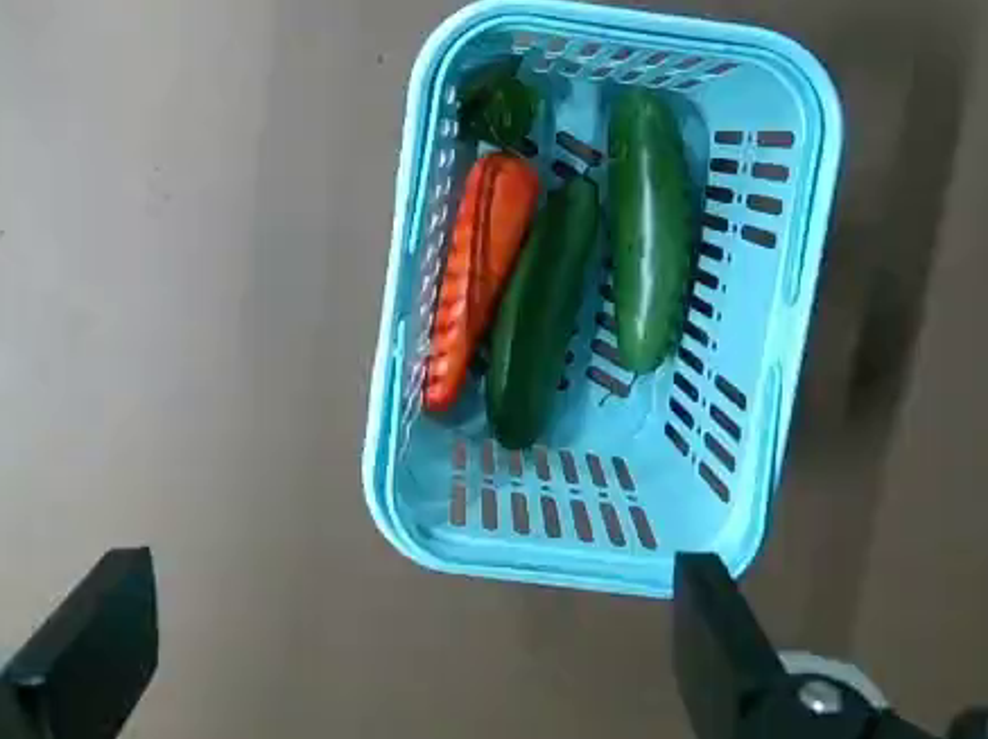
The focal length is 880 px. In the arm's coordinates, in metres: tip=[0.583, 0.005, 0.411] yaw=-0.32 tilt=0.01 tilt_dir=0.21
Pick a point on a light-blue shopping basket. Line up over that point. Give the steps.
Light-blue shopping basket: pixel (555, 507)
Spot straight below the gripper: (452, 273)
Gap right in the image ≈ 0.056 m
Gap up in the image ≈ -0.125 m
Image right, in the arm's axes = (cos(yaw), sin(yaw)) = (cos(-0.32), sin(-0.32)) = (0.949, -0.315)
Image up, in the arm's axes = (-sin(yaw), cos(yaw)) = (0.315, 0.949)
Move = gap right · image right + gap up · image up = 0.056 · (0.949, -0.315) + (-0.125) · (0.315, 0.949) = (0.014, -0.136) m
Goal = tip + move = (0.583, 0.005) + (0.014, -0.136) = (0.597, -0.131) m
Distance to move = √(0.014² + (-0.136)²) = 0.137 m
Lined up before moving (within 0.02 m)? 0.137 ≥ 0.02, so no
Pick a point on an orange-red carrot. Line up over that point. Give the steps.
Orange-red carrot: pixel (473, 270)
Spot straight below the gripper: (452, 273)
Gap right in the image ≈ 0.012 m
Gap up in the image ≈ 0.002 m
Image right, in the arm's axes = (cos(yaw), sin(yaw)) = (cos(-0.32), sin(-0.32)) = (0.949, -0.315)
Image up, in the arm's axes = (-sin(yaw), cos(yaw)) = (0.315, 0.949)
Move = gap right · image right + gap up · image up = 0.012 · (0.949, -0.315) + 0.002 · (0.315, 0.949) = (0.012, -0.002) m
Goal = tip + move = (0.583, 0.005) + (0.012, -0.002) = (0.595, 0.003) m
Distance to move = √(0.012² + (-0.002)²) = 0.012 m
Lined up before moving (within 0.02 m)? 0.012 < 0.02, so yes
